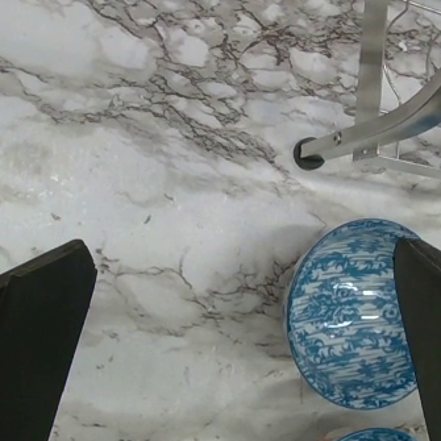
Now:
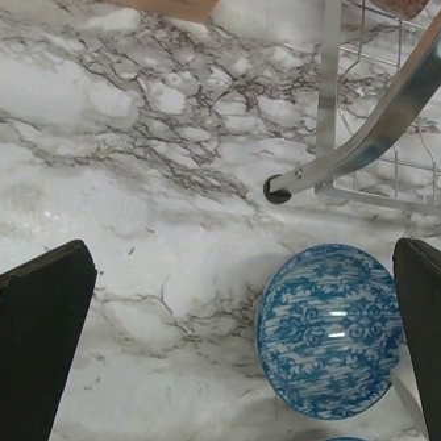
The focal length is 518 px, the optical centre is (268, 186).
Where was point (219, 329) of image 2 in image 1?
[242, 306]
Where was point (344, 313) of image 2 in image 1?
[378, 292]
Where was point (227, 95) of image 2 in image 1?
[255, 46]
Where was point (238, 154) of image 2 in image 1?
[267, 114]
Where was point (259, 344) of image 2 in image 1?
[288, 325]
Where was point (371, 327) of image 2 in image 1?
hidden
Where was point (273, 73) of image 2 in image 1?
[307, 22]
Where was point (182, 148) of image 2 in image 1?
[204, 105]
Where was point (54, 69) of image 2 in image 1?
[61, 11]
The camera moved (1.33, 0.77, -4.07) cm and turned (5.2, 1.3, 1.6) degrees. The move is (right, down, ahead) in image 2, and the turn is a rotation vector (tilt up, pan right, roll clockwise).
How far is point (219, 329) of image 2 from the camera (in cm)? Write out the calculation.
Match in image 1: (242, 306)
Lens distortion: small
Without the rotation = (242, 306) rotated by (-5.2, -1.3, -1.6) degrees = (233, 358)
Disparity in y = 358 - 329 = 29 px
Pixels from centre = 358 - 186 = 172 px
Depth = (focal length * move down - pixels from centre * move ahead) / disparity = (518 * 0.77 - 172 * (-4.07)) / 29 = (398.86 - (-700.04)) / 29 = 1098.9 / 29 = 37.9 cm
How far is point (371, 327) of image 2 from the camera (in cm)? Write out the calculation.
Match in image 1: hidden, so can't triangulate
Depth: about 39.9 cm
